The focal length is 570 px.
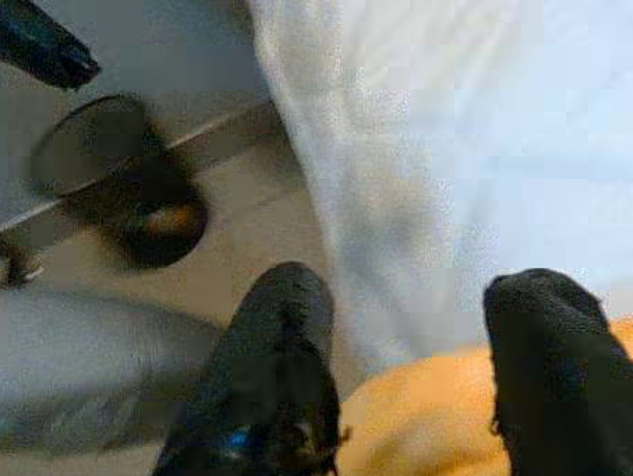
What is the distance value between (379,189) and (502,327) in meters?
0.193

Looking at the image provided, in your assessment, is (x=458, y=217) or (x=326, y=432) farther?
(x=458, y=217)

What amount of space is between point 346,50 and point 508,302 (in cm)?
26.9

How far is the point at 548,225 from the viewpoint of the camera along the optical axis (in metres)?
0.209

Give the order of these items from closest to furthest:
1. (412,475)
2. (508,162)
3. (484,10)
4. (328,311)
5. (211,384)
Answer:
(211,384) → (328,311) → (412,475) → (508,162) → (484,10)

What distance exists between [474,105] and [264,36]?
0.229 metres

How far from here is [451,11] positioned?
29.2 cm

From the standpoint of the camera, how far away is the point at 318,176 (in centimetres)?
34.7

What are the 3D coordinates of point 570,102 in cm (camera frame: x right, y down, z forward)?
(10.6, -5.6, 22.9)

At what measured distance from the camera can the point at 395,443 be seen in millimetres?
164

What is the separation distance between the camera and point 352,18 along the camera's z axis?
1.108 ft

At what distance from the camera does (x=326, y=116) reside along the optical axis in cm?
33.2

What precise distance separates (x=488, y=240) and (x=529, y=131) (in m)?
0.051

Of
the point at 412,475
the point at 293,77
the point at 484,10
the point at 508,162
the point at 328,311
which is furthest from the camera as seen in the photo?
the point at 293,77

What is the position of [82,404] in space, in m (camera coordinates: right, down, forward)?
(-0.151, 0.108, 0.381)

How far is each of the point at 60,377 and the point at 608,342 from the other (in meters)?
0.365

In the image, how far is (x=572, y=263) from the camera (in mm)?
197

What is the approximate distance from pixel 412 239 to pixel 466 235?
30mm

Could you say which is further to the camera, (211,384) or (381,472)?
(381,472)

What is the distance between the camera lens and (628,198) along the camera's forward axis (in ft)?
0.646

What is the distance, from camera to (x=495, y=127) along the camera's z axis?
0.794 feet

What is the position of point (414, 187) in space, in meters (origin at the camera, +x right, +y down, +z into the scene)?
(0.045, -0.023, 0.259)

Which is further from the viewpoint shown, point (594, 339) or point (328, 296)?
point (328, 296)
